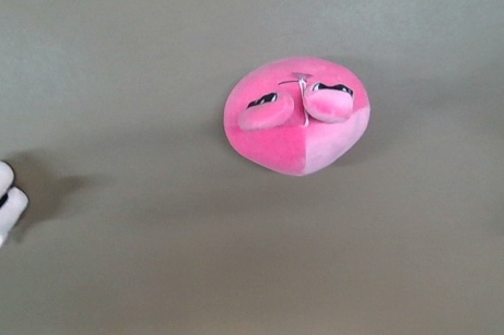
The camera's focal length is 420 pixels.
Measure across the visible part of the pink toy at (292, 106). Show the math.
Real size ≈ 15.2 cm
Opposite edges: (271, 64), (323, 167)
Size in pixels = √((323 − 271)² + (167 − 64)²) = 115 px
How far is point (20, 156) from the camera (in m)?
0.694
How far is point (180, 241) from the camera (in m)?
0.709
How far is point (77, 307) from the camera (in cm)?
77.3
